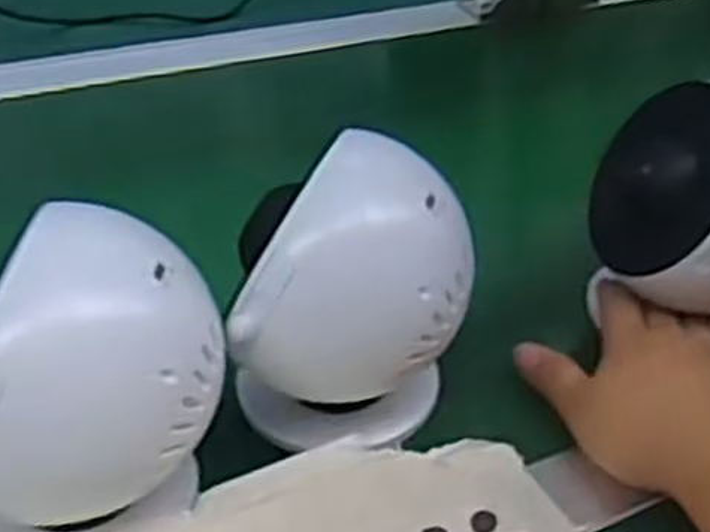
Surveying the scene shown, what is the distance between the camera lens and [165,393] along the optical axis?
379 millimetres

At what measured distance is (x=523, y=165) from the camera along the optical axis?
1.00 metres

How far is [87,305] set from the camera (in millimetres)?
370

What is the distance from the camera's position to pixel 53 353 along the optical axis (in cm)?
36.6

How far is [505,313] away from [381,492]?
0.61m

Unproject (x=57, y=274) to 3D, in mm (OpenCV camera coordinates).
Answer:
(-93, 2, 372)

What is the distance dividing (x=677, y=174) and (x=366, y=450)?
0.19 meters

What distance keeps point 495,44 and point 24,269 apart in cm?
62.3

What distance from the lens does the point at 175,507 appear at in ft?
1.46

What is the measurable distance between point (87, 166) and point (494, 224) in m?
0.45

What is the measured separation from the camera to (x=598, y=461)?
45.4cm

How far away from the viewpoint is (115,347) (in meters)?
0.37

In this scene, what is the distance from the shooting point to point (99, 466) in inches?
14.99

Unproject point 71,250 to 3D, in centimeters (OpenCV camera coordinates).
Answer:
(-9.0, -0.6, 37.8)

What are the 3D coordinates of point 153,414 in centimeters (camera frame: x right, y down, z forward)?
(-6.4, 4.8, 38.0)

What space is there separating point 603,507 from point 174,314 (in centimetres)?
18.7

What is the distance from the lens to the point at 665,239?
49.6 cm

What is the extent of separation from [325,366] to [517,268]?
631 mm
